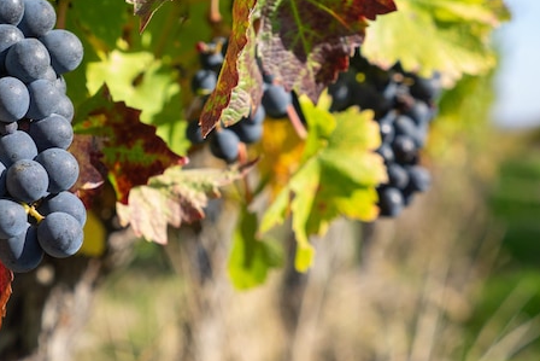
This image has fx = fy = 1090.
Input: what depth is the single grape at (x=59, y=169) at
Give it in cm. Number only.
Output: 37
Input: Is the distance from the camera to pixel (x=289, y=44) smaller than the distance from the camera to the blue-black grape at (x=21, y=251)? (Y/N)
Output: N
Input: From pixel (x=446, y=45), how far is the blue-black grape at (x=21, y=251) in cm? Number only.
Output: 30
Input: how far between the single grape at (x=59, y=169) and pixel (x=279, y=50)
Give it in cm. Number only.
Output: 11
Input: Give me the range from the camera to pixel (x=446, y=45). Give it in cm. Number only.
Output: 57
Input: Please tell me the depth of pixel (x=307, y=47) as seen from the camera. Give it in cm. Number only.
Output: 43
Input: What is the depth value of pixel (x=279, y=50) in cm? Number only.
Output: 43
